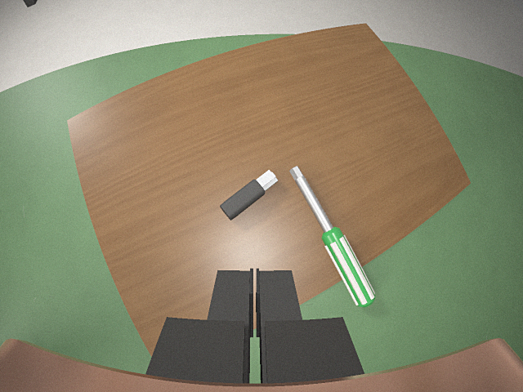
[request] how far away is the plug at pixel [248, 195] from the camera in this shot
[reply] Roughly 21.5 cm.
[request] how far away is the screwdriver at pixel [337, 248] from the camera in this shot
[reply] Roughly 20.9 cm.
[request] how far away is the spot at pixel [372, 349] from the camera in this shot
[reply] Roughly 21.0 cm.
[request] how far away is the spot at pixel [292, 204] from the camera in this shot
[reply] Roughly 23.1 cm.
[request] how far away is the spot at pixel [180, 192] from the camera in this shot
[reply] Roughly 22.2 cm.
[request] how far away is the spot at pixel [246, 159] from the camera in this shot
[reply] Roughly 23.5 cm.
